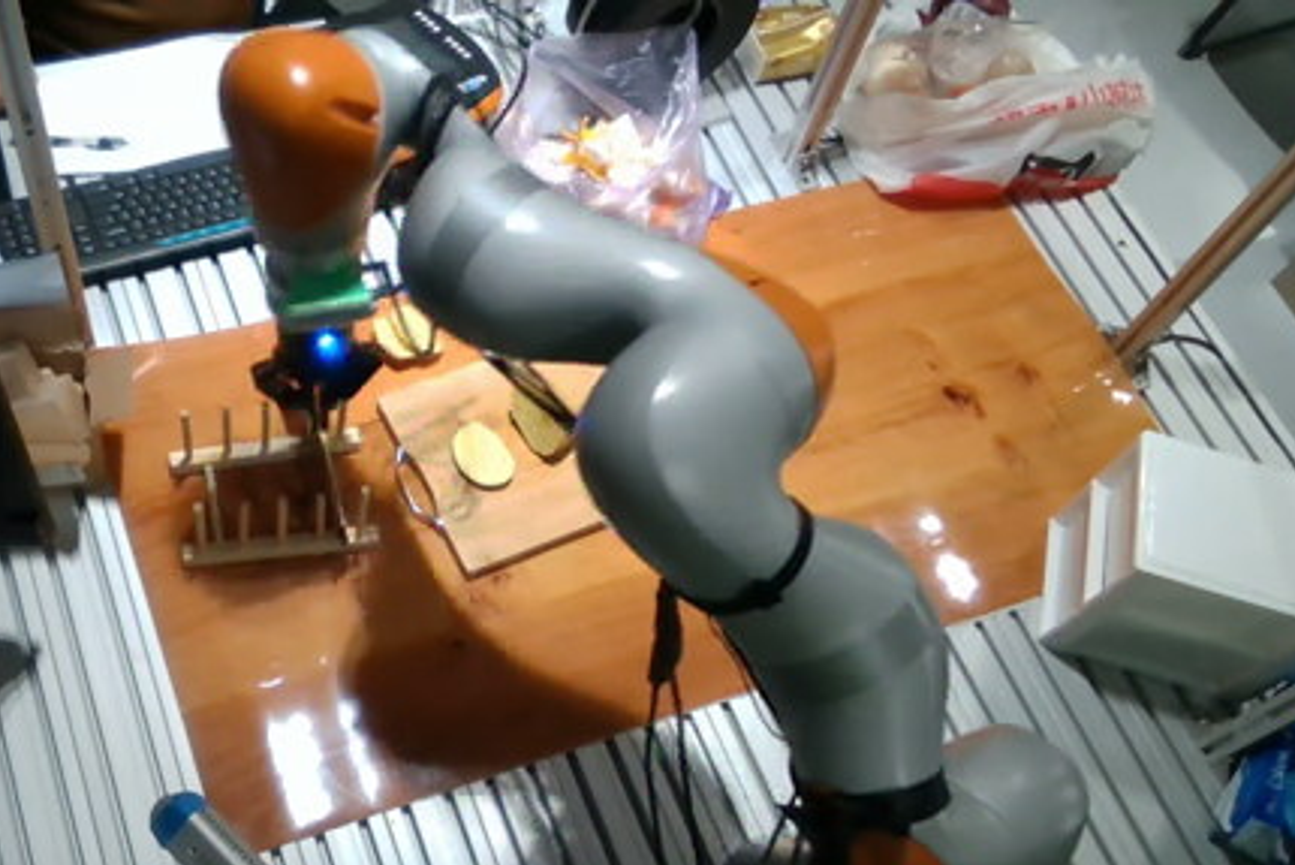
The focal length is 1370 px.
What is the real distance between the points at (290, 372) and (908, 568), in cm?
60.8
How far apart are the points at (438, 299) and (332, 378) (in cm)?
33.5
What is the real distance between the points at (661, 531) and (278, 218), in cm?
42.8
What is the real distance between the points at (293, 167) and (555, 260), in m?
0.228
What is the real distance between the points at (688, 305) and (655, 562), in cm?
17.7
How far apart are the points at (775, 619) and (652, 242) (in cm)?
27.8
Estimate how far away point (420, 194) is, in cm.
98.8
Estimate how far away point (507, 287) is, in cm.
95.7
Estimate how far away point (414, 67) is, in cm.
108.3
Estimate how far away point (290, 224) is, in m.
1.103
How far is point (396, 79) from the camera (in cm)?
107.4
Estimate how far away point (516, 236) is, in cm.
95.4
